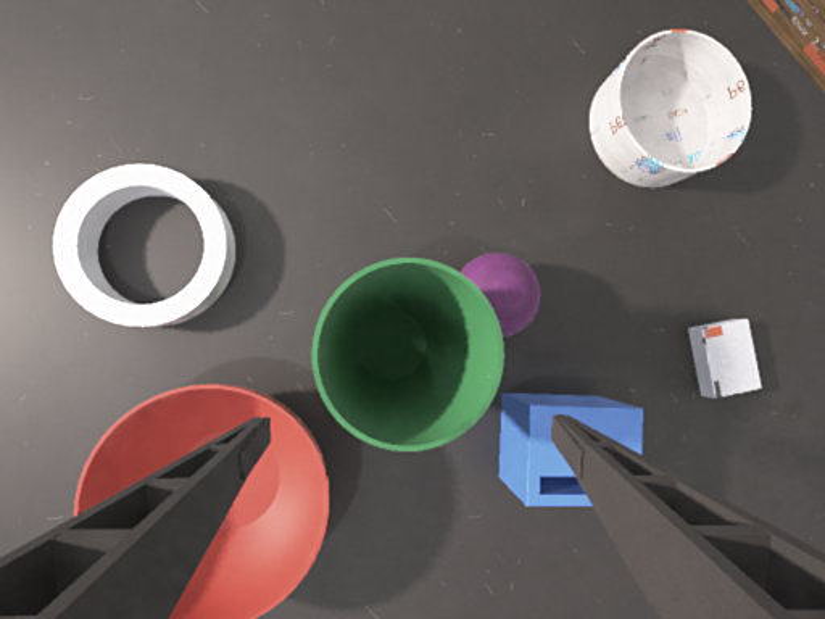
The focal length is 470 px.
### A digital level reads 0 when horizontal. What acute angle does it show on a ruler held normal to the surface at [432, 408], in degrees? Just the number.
7

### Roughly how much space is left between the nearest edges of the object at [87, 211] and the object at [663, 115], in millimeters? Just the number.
272

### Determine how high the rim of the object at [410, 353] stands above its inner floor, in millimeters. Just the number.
121

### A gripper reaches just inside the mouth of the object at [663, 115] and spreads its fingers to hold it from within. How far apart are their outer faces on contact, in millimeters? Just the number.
96

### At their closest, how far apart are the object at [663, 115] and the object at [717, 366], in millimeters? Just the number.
110

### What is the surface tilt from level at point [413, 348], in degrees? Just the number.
0

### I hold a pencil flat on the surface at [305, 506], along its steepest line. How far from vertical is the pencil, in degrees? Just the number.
46

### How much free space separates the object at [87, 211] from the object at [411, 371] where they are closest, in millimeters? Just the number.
88

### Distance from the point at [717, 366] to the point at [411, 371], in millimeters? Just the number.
224

